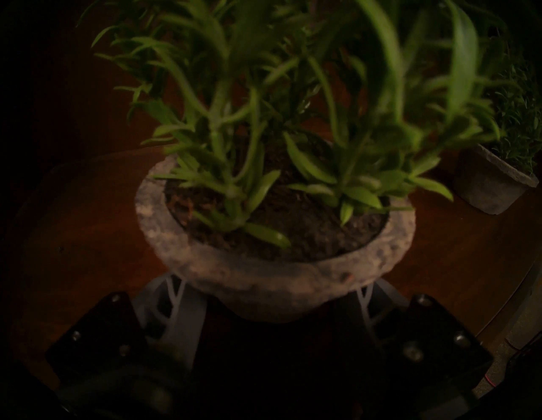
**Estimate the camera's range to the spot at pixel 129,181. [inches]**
7.1 inches

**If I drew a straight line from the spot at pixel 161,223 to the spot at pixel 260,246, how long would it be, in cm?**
3.2 centimeters

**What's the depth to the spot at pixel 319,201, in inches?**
2.9 inches

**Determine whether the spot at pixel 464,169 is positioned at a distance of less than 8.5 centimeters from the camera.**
No

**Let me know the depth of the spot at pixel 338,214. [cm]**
6.9 centimeters

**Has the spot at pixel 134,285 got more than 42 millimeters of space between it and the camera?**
Yes

